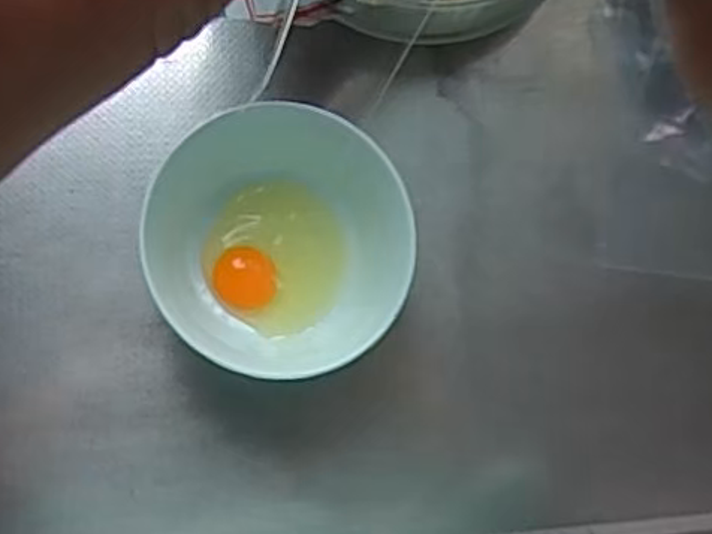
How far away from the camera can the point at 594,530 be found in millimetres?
581

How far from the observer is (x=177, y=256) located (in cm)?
51.8

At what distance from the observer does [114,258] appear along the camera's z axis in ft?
1.83

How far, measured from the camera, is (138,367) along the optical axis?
1.820ft

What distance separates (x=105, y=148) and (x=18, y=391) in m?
0.16

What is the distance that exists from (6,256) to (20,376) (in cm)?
7.5

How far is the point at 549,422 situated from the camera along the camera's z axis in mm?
589

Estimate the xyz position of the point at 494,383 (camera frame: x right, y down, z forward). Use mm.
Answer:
(87, 74, 584)

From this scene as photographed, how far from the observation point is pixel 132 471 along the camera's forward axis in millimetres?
546

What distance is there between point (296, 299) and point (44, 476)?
7.39 inches

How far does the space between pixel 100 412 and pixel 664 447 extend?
356 mm

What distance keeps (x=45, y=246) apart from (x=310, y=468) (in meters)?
0.22

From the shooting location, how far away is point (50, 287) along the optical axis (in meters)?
0.55

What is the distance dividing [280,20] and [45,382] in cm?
26.5

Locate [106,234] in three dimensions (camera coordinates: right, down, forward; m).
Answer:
(-0.158, -0.021, 0.558)

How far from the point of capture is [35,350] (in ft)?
1.78

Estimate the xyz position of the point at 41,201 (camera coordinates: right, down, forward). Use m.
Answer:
(-0.199, -0.041, 0.551)

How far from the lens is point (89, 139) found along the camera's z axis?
1.819 feet
